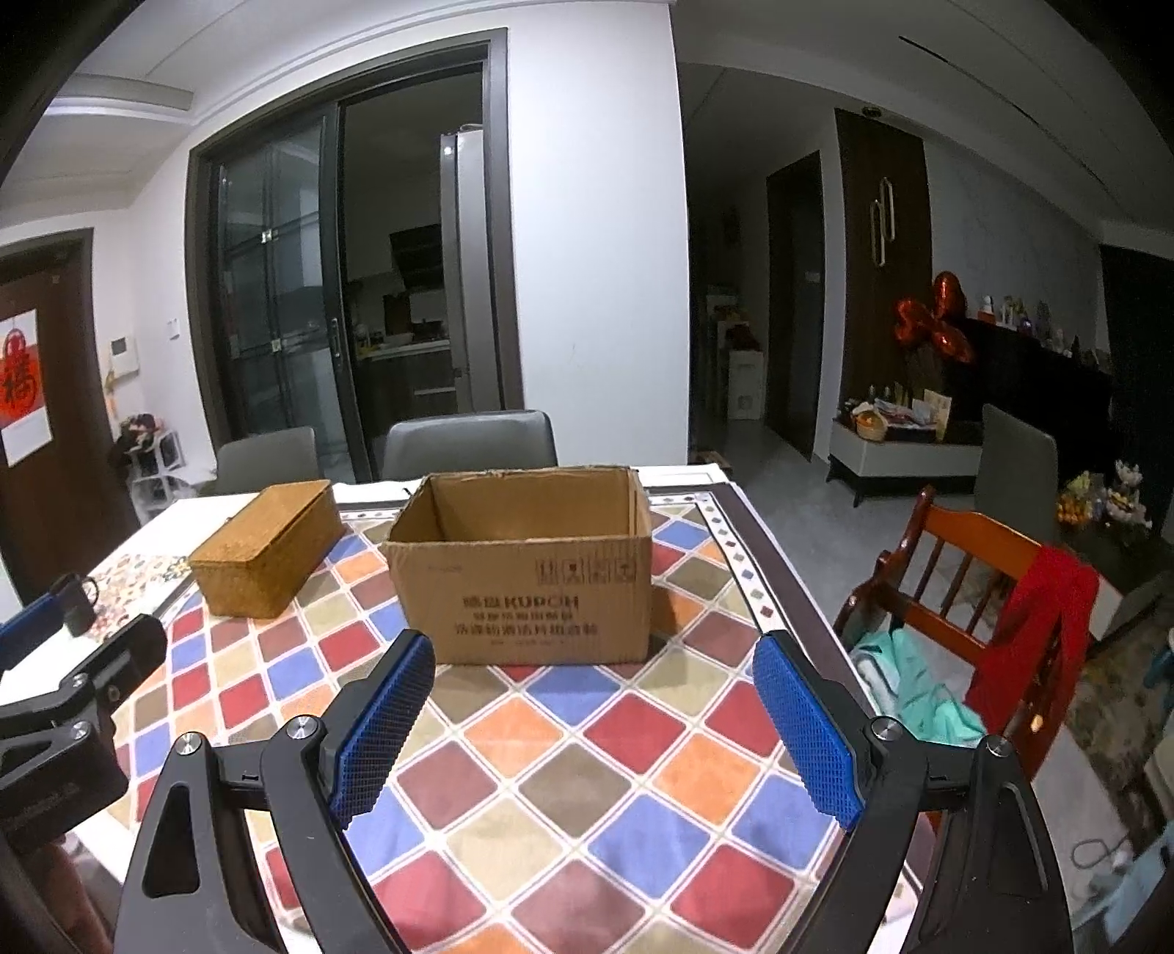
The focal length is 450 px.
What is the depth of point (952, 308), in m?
1.858
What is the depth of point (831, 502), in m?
2.243
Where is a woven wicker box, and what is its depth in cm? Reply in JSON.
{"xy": [254, 564], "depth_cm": 44.8}
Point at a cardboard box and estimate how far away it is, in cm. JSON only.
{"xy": [515, 568], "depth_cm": 36.4}
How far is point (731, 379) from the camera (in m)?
3.470
